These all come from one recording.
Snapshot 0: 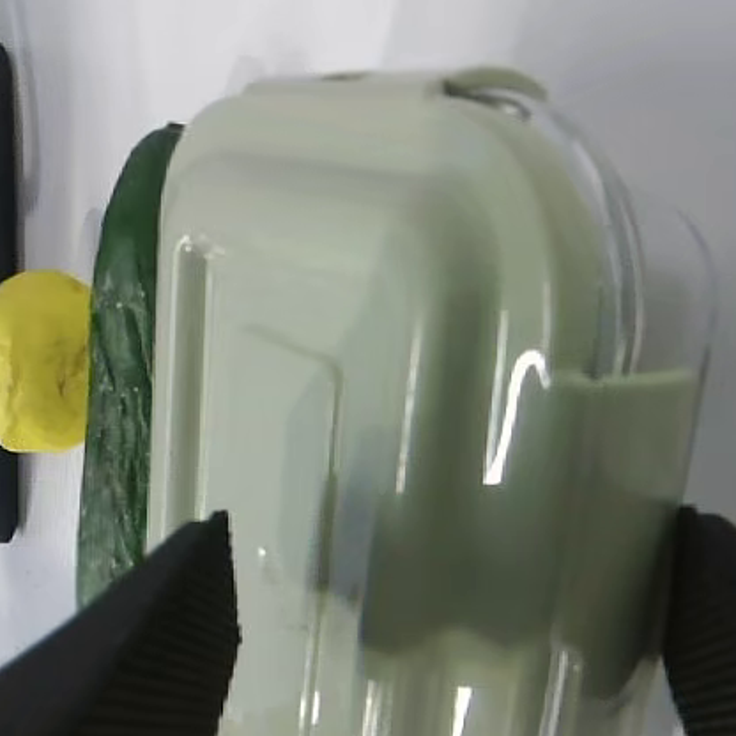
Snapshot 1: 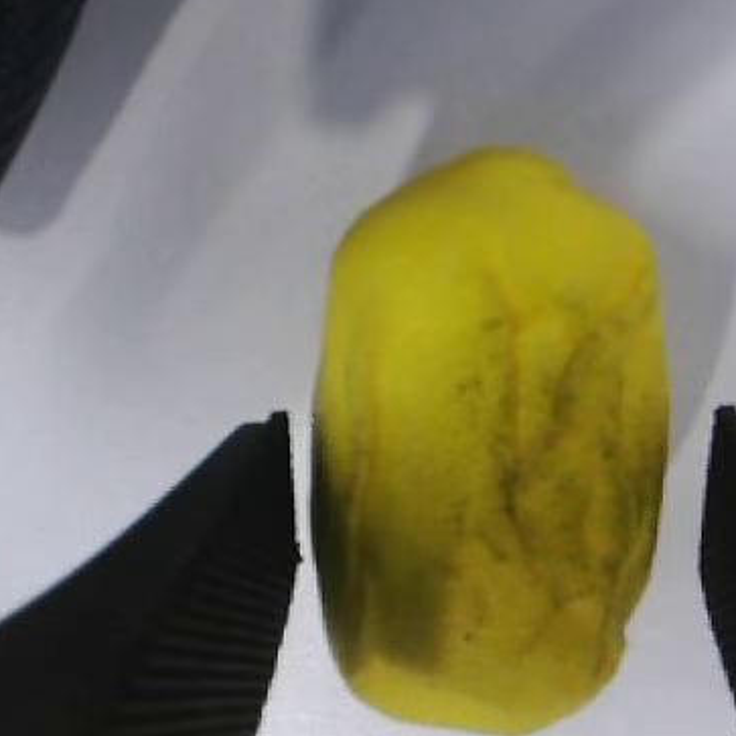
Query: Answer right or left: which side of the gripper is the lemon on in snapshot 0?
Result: left
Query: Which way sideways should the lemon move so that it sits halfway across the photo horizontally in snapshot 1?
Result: left
